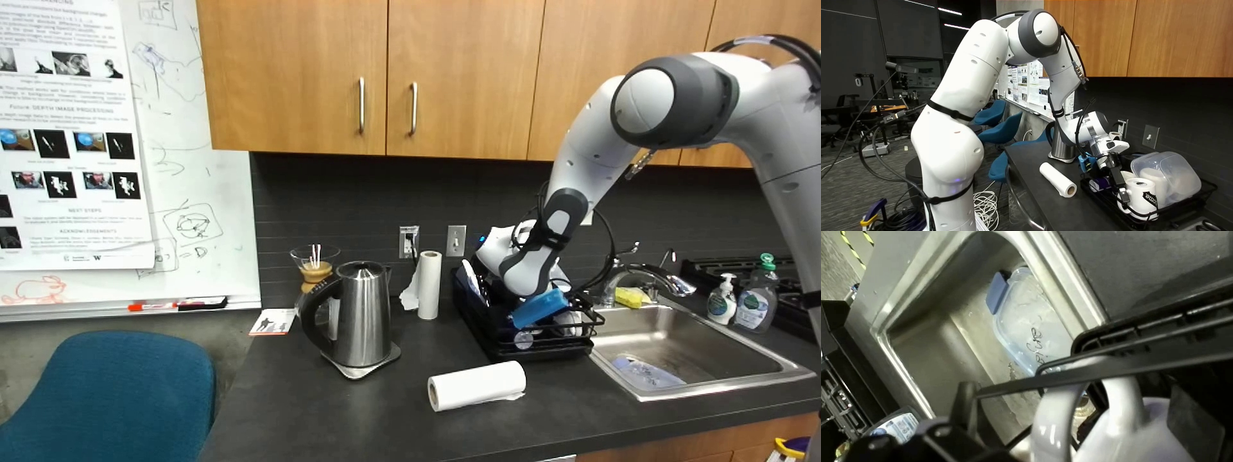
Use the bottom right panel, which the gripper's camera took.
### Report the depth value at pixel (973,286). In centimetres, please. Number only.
59.0

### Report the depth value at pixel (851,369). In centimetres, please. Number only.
80.8

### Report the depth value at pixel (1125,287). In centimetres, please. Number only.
25.1

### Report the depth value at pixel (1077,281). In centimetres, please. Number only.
26.8

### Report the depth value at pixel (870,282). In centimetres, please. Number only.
56.8

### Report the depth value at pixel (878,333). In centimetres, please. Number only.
66.4

